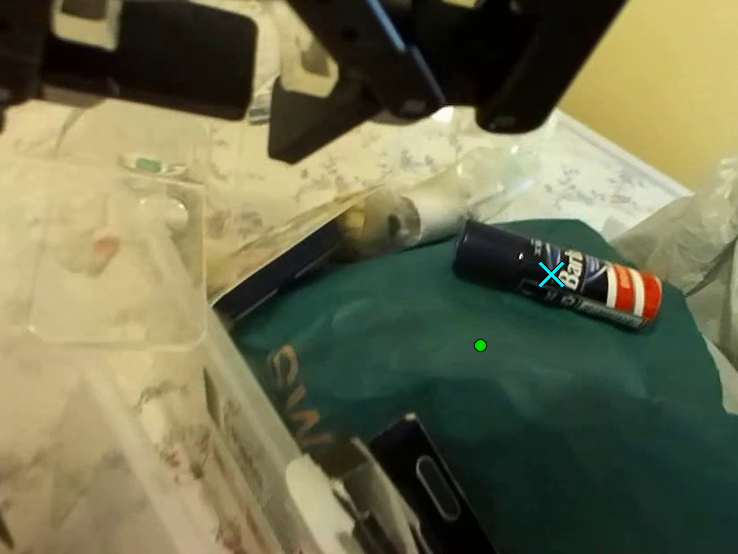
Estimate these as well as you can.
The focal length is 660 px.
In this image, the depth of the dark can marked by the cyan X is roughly 40 cm.
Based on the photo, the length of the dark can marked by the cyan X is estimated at 13 cm.
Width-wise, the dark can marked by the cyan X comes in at 4 cm.
